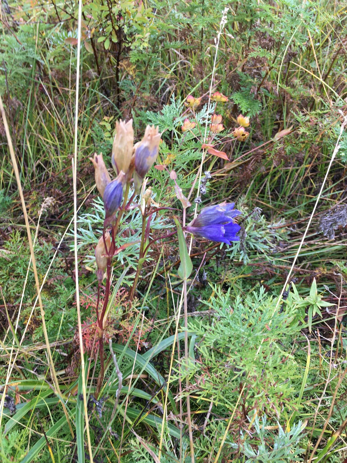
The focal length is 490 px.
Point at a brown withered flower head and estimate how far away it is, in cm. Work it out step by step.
Position in the image: (146, 153)
Endpoints: (135, 188), (153, 125)
Size in pixels = sqrt((153 - 135)^2 + (188 - 125)^2) = 66 px
Real size ≈ 4.9 cm
Depth = focal length * real size / size in pixels = 490 * 4.9 / 66 = 36.4 cm
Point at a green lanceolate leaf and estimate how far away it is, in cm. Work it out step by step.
Position in the image: (183, 253)
Endpoints: (175, 216), (186, 278)
Size in pixels = sqrt((186 - 175)^2 + (278 - 216)^2) = 63 px
Real size ≈ 5.2 cm
Depth = focal length * real size / size in pixels = 490 * 5.2 / 63 = 40.4 cm
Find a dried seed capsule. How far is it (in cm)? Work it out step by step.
Position in the image: (122, 146)
Endpoints: (118, 173), (124, 121)
Size in pixels = sqrt((124 - 118)^2 + (173 - 121)^2) = 52 px
Real size ≈ 3.9 cm
Depth = focal length * real size / size in pixels = 490 * 3.9 / 52 = 36.8 cm
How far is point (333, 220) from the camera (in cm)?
57.6
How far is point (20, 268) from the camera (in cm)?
55.7
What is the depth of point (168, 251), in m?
0.560
